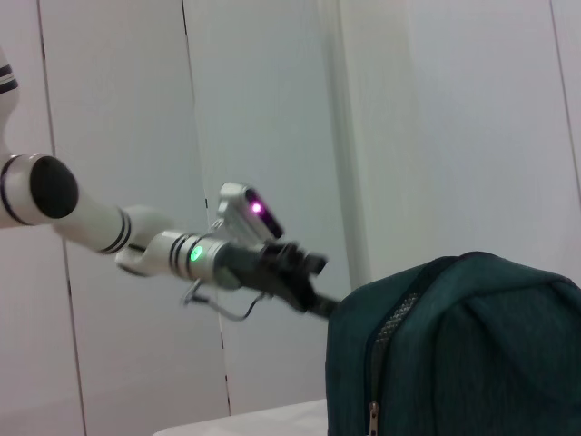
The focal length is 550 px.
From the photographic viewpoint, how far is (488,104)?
2.852ft

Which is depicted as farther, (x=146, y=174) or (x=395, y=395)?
(x=146, y=174)

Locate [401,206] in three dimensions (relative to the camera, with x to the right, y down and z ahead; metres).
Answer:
(0.224, -0.028, 1.172)

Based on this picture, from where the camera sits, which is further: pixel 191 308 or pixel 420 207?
pixel 191 308

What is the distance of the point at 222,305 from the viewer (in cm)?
148.4

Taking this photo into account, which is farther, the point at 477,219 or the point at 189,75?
the point at 189,75

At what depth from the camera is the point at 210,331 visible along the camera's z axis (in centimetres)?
147.9

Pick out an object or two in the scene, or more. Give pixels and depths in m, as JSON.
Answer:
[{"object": "bag", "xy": [455, 344], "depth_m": 0.373}, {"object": "pale panelled wall", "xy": [272, 109], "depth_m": 1.461}]

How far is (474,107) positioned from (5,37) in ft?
3.925

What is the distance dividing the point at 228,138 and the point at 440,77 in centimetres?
65.7

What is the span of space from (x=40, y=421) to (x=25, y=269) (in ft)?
1.248

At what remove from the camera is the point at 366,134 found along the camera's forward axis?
1.303 metres

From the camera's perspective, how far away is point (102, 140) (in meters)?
1.455

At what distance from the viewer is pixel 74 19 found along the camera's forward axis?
4.779 ft

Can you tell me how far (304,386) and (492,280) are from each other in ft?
3.784

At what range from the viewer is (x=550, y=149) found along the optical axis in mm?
761

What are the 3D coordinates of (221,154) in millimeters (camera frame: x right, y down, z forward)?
(-203, -174, 1469)

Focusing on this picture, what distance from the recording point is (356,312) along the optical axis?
436 mm
